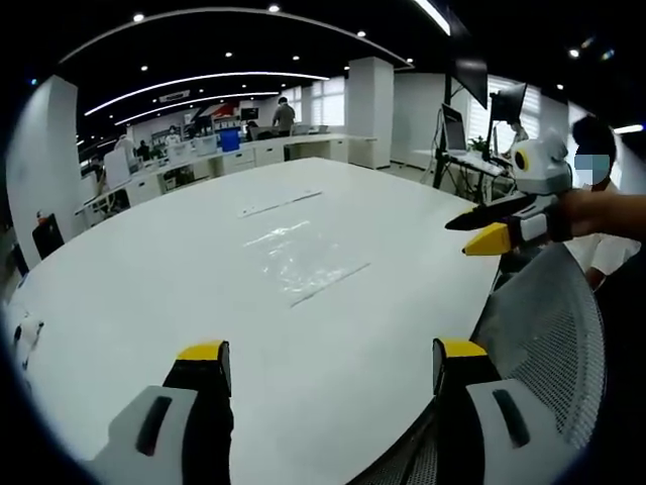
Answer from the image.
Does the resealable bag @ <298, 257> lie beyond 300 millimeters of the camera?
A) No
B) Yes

B

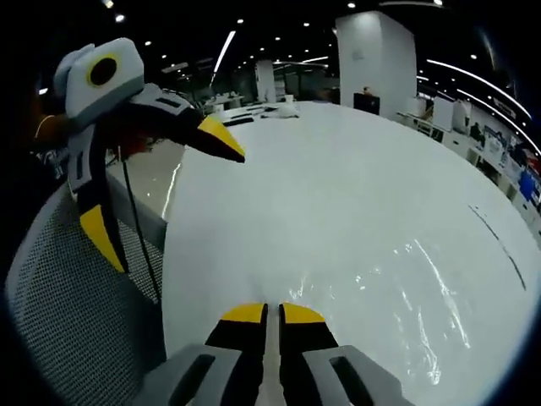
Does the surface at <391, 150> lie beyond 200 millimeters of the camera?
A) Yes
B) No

A

